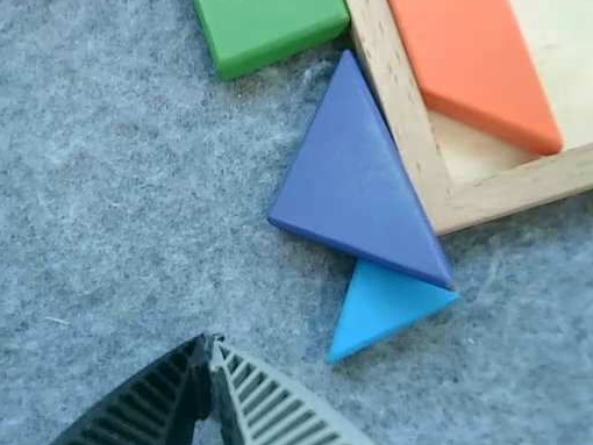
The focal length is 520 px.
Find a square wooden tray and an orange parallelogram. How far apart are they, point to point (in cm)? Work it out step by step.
Square wooden tray: at (469, 184), depth ≈ 12.1 cm
Orange parallelogram: at (471, 63), depth ≈ 12.3 cm
Gap across the image ≈ 2.8 cm
Depth gap = 12.3 - 12.1 = 0.2 cm
Distance = √(gap across the image² + depth gap²) = √(2.8² + 0.2²) = 2.8 cm
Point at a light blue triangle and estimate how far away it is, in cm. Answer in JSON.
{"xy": [386, 300], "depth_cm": 12.2}
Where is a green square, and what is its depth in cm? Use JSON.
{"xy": [255, 30], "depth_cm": 13.3}
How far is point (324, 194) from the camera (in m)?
0.123
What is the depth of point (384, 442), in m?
0.128
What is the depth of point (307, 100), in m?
0.139
